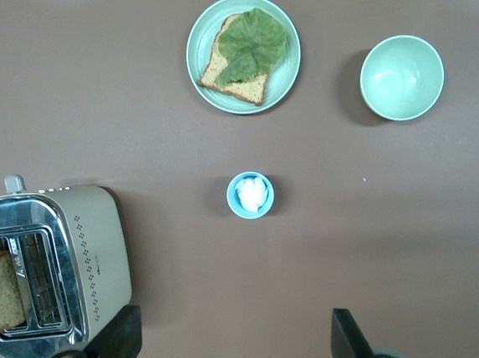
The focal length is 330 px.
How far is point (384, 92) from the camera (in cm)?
57.0
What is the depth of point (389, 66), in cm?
56.2
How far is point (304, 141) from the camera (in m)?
0.596
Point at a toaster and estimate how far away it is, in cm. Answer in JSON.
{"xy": [60, 234], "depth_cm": 45.2}
